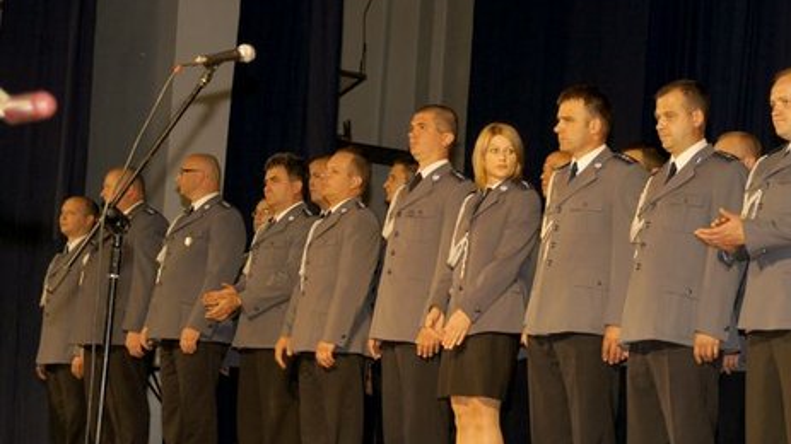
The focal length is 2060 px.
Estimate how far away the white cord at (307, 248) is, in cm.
965.0
